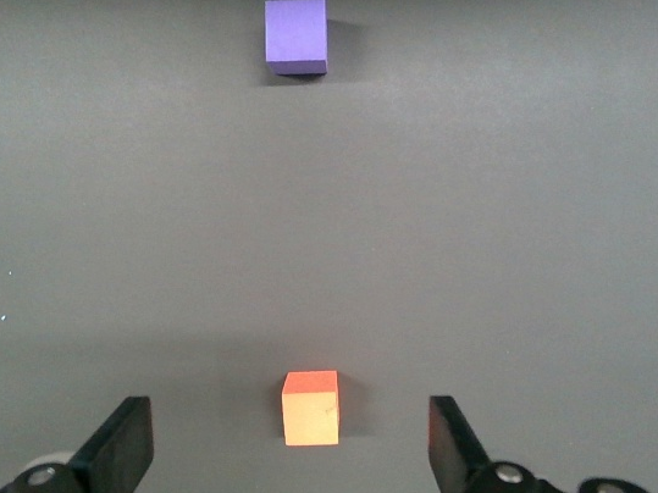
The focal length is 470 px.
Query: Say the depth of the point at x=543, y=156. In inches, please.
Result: 21.2 inches
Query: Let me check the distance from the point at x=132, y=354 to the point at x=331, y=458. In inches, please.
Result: 11.1 inches
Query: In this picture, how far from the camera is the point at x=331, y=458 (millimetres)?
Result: 594 millimetres
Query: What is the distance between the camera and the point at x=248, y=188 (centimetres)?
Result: 55.4 centimetres
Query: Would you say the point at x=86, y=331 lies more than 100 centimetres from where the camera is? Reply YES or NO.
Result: NO
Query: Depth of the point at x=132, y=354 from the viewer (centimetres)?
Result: 58.5 centimetres
